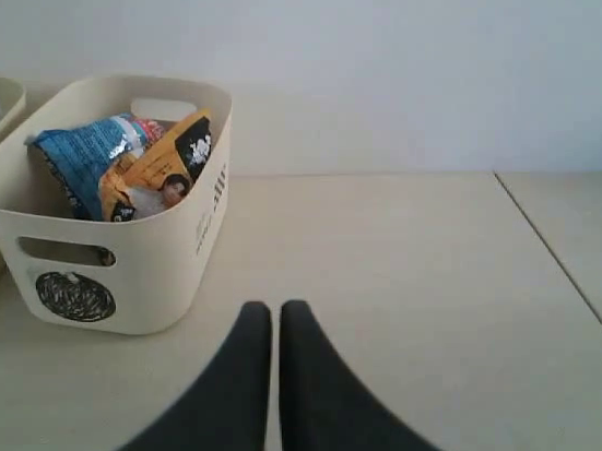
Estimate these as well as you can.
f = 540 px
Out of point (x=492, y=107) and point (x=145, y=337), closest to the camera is point (x=145, y=337).
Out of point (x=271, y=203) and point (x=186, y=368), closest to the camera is point (x=186, y=368).
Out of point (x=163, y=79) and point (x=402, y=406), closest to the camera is point (x=402, y=406).
